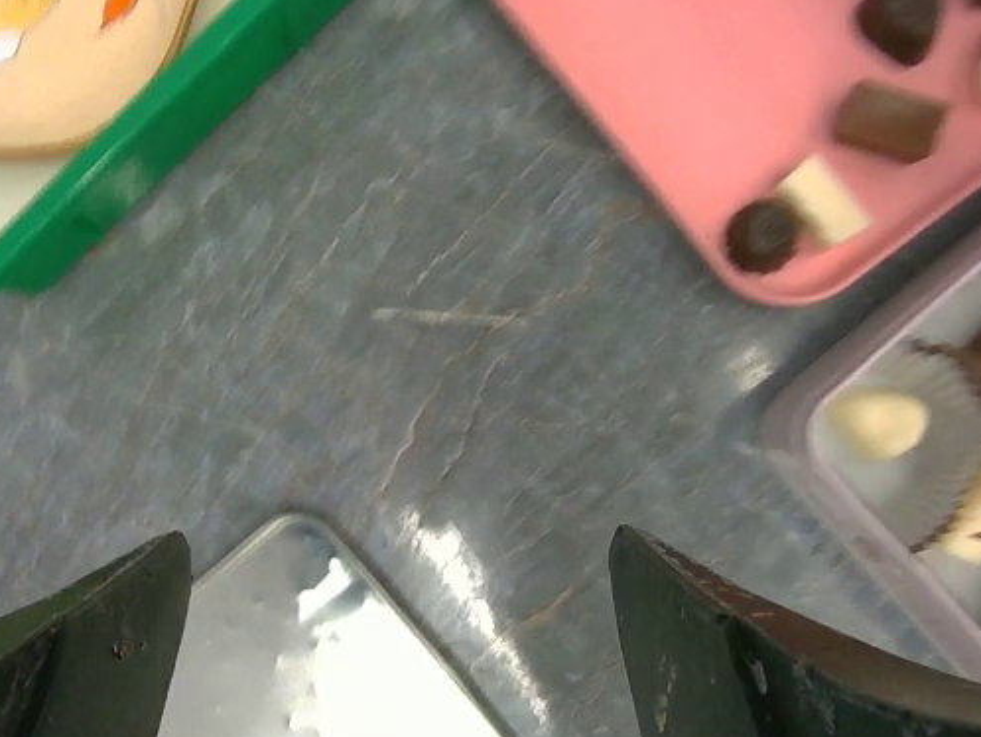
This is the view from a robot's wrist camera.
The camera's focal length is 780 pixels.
Q1. How far left/right must the TCP travel to sit in line with the dark chocolate at (893,123)?
A1. Looks like 18.9 centimetres to the right.

Q2. Along the approach direction, how far must the gripper still advance to reach the dark chocolate at (893,123)?
A2. Around 20.4 centimetres forward.

